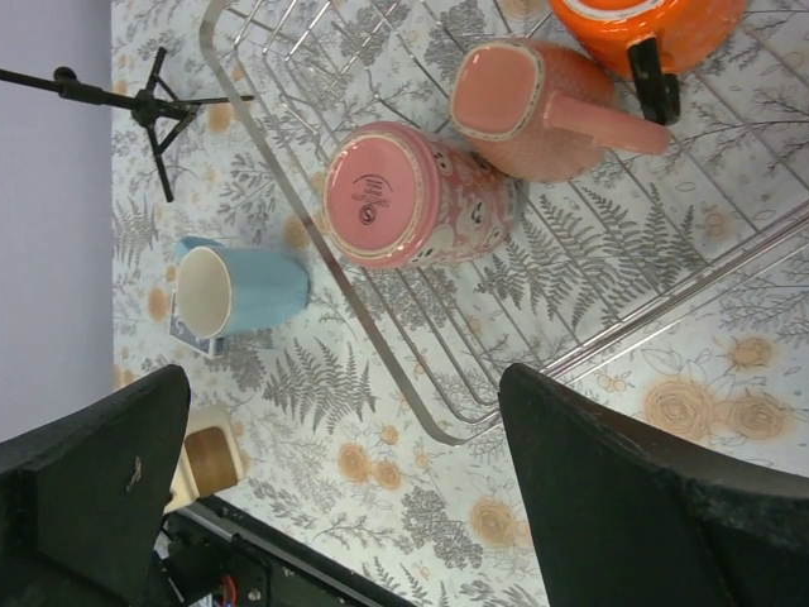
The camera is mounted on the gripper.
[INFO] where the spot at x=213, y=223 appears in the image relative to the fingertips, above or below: above
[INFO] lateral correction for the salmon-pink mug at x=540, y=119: right
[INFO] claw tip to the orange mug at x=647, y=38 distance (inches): 9.3
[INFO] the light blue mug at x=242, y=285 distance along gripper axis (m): 0.236
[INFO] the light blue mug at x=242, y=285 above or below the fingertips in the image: above
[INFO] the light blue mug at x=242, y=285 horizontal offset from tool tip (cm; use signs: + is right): -8.9
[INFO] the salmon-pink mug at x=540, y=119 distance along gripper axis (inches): 6.7
